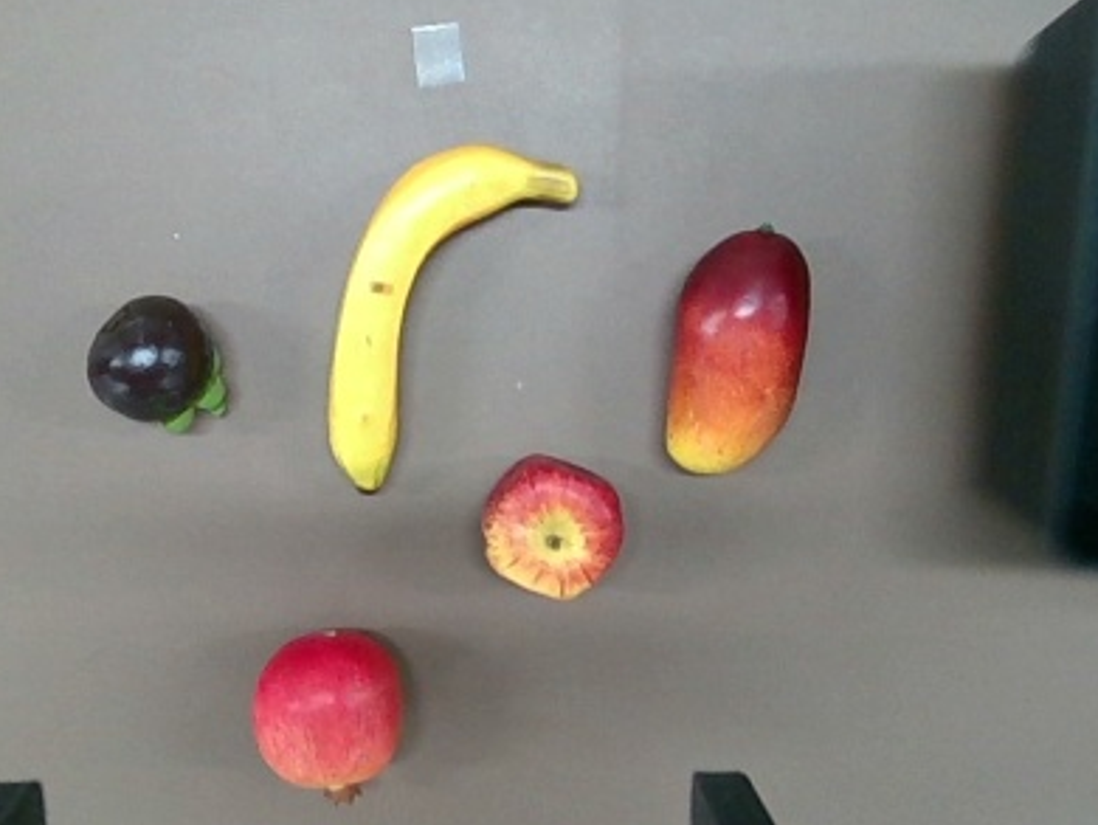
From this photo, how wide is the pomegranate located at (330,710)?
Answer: roughly 7.5 cm
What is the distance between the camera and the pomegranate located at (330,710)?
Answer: roughly 52.6 cm
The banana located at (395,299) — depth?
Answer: roughly 53.2 cm
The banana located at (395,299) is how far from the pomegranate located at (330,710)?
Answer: roughly 20.1 cm
